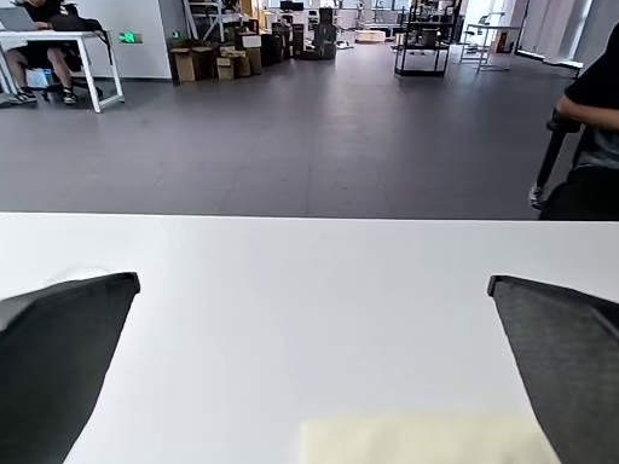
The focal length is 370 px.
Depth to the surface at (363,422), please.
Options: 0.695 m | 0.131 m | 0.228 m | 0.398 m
0.228 m
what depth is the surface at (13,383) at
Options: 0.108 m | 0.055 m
0.055 m
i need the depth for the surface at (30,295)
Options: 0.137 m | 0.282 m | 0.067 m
0.067 m
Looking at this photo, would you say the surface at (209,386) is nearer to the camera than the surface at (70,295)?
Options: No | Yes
No
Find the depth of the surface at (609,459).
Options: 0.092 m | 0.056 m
0.056 m
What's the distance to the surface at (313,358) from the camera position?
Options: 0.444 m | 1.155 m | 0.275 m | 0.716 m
0.275 m
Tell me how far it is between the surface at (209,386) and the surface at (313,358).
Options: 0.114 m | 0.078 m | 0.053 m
0.078 m
